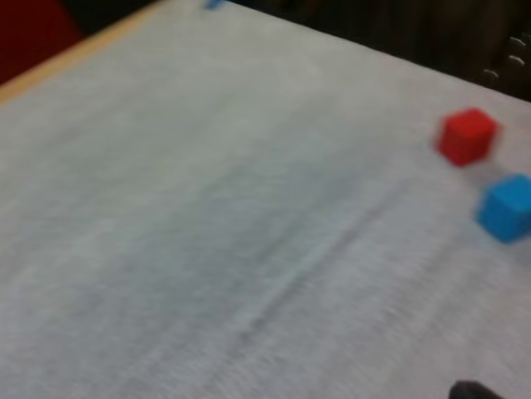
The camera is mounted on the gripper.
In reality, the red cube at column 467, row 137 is 49 mm wide.
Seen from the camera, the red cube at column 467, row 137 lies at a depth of 554 mm.
